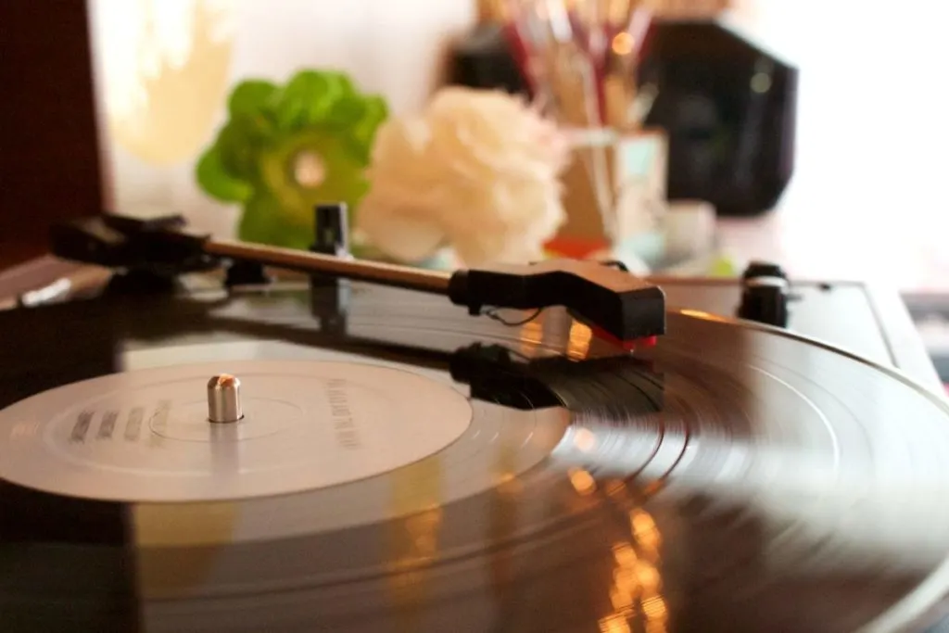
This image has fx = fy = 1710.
Compute the depth of the black control knob at <765, 294> in camera coordinates. Roughly is fine. 59 cm
Would you mind estimating how wide the green ceramic flower ornament at <291, 154> is? Roughly is fine. 7 cm
Does the black control knob at <765, 294> measure wider than 3.8 cm across? Yes or no? no
In this image, is the white flower at <465, 181> narrower than 20 cm? Yes or no? yes
